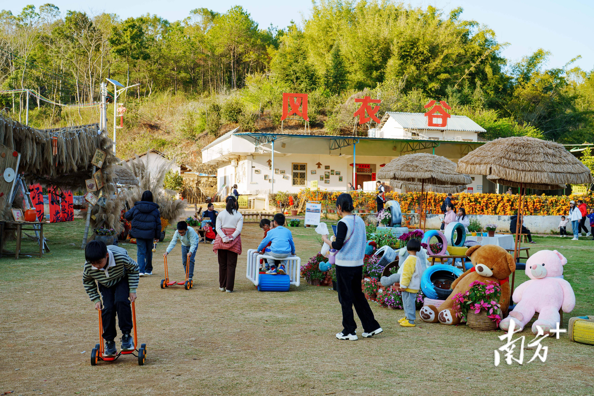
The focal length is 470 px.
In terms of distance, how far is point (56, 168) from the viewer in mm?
12234

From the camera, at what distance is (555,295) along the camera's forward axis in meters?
5.44

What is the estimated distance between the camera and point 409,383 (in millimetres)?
3650

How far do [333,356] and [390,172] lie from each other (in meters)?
10.7

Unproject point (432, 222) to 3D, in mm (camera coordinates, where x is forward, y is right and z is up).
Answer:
(20188, 5764, -1047)

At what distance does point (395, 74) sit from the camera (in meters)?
47.2

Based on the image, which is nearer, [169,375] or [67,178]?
[169,375]

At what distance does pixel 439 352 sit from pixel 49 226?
16.5 meters

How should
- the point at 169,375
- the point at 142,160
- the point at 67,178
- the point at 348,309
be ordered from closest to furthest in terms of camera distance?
the point at 169,375 → the point at 348,309 → the point at 67,178 → the point at 142,160

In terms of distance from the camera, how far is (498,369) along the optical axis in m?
4.05

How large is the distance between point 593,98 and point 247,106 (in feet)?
135

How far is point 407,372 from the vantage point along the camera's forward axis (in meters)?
3.93

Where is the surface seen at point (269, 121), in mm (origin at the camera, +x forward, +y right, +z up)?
(40375, -2304, 6499)

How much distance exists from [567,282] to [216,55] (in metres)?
60.3

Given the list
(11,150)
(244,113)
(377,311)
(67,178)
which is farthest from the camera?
(244,113)

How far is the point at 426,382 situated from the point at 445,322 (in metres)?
2.28

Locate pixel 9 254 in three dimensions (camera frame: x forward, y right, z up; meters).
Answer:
(11.09, -6.71, -1.33)

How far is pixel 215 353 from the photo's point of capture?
4402mm

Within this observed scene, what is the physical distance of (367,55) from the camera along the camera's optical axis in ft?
160

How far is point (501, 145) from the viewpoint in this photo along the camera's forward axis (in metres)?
7.60

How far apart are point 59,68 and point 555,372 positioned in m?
57.6

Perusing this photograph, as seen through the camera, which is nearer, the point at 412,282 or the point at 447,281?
the point at 412,282

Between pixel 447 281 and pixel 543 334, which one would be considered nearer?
pixel 543 334
